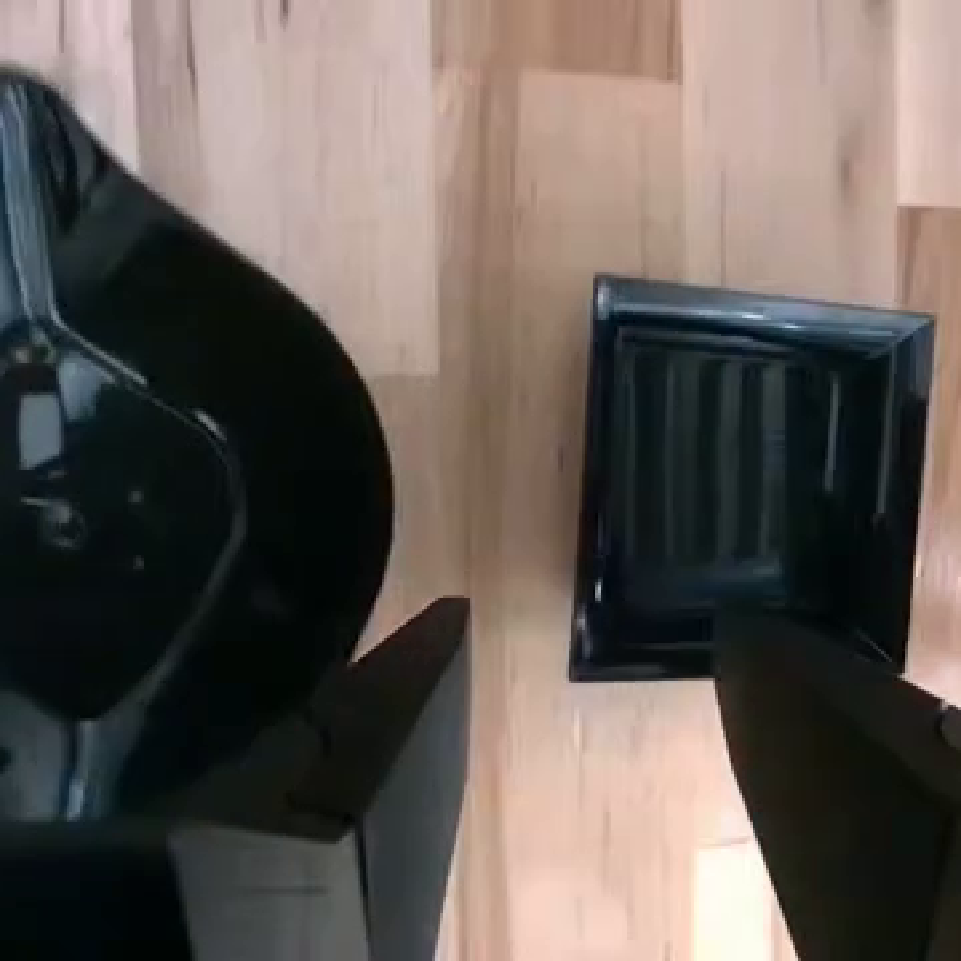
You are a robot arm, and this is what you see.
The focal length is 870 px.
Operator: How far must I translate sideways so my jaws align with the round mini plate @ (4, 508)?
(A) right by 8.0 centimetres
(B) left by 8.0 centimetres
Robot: B
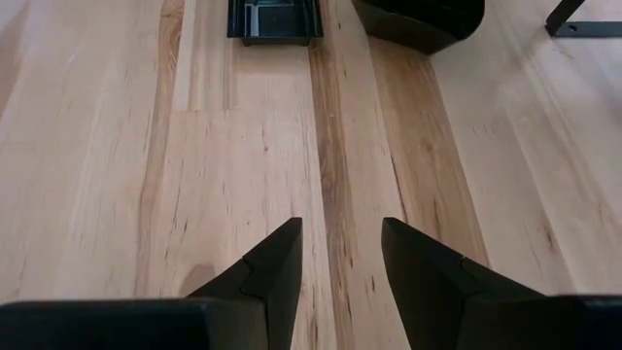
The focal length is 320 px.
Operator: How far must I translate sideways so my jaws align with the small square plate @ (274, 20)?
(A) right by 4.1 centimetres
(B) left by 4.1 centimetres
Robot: B
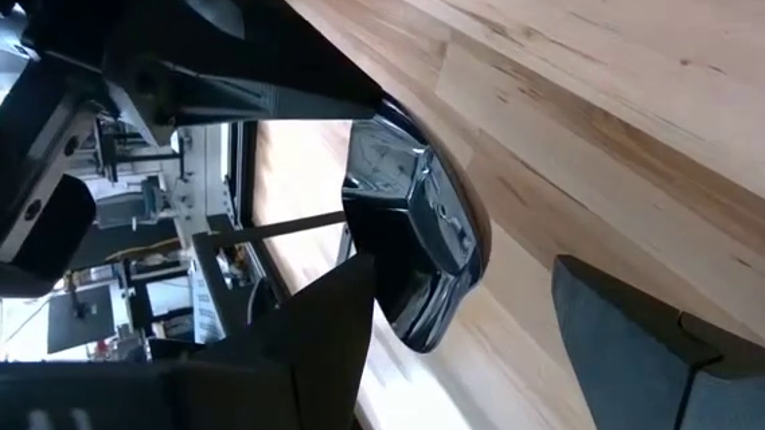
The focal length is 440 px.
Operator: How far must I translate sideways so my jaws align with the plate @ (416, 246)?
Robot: left by 1.6 centimetres
